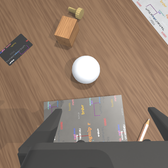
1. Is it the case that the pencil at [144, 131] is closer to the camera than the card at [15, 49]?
Yes
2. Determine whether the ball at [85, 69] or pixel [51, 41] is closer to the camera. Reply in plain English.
The ball at [85, 69] is nearer the lens.
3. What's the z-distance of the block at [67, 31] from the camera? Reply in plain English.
37.8 cm from the camera.
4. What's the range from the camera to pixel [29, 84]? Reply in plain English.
Around 40.3 cm.
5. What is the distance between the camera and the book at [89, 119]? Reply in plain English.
About 33.4 cm from the camera.
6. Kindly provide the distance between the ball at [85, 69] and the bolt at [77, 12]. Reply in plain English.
Around 18.3 cm.
